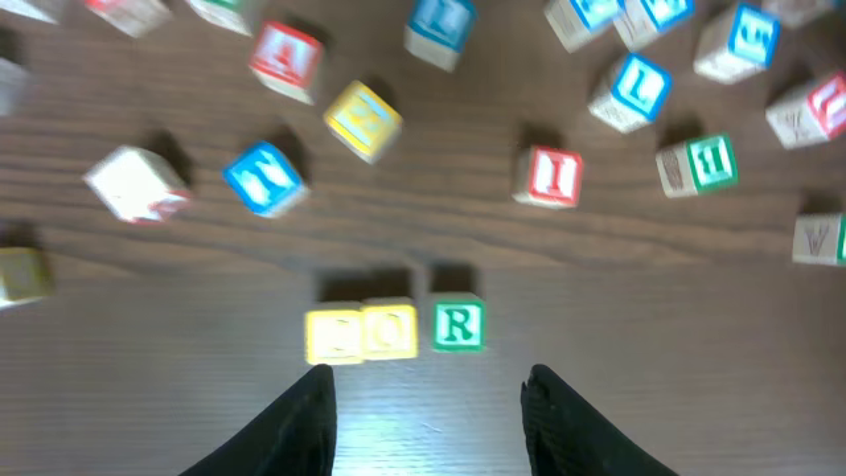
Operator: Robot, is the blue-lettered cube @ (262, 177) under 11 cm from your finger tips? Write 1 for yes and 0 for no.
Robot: 0
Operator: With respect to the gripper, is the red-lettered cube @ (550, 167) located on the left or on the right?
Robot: Measured against the claw, the red-lettered cube @ (550, 167) lies right.
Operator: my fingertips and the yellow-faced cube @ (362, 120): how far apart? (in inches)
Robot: The distance from the fingertips to the yellow-faced cube @ (362, 120) is 7.1 in.
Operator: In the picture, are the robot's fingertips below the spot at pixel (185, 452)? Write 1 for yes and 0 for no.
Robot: 0.
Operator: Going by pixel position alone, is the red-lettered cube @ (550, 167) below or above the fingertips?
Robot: The red-lettered cube @ (550, 167) appears above the fingertips in the picture.
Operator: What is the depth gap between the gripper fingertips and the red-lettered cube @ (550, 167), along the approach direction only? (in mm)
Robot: Along the tool axis, the red-lettered cube @ (550, 167) sits beyond the tool tip by 174 mm.
